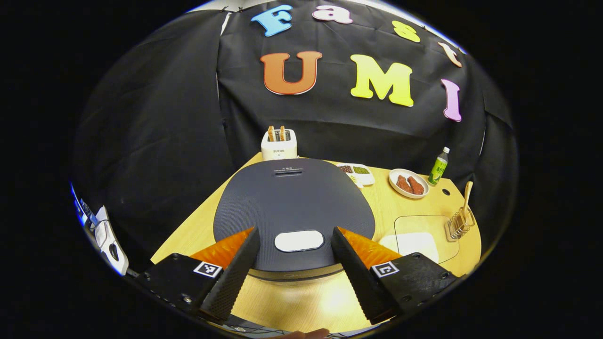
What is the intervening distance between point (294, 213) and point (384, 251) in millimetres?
118

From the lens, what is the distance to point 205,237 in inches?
11.64

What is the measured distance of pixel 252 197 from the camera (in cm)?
20.5

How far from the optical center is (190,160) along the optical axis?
0.66 meters

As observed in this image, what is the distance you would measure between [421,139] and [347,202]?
29.31 inches

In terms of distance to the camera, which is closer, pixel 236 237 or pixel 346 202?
pixel 236 237

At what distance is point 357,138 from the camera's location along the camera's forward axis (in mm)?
716

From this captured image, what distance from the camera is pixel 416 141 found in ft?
1.99

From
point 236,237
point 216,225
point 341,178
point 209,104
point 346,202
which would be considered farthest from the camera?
point 209,104

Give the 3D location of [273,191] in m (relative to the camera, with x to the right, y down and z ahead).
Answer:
(-0.037, 0.035, 0.215)

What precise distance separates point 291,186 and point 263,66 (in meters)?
0.73

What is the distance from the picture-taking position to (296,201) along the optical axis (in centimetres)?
19.9

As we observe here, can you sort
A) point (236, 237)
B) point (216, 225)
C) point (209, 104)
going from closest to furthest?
point (236, 237), point (216, 225), point (209, 104)

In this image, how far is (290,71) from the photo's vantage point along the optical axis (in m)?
0.59

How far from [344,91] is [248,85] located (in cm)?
48.8

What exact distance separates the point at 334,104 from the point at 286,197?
633mm

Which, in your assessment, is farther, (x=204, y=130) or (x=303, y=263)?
(x=204, y=130)

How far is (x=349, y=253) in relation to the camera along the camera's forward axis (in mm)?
99

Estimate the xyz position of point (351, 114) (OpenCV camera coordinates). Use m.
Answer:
(0.256, -0.314, 0.662)

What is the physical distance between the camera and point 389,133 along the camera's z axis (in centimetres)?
64.7

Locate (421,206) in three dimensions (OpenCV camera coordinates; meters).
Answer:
(0.429, 0.145, 0.387)

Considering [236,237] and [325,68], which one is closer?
[236,237]

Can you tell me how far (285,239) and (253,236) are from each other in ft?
0.12
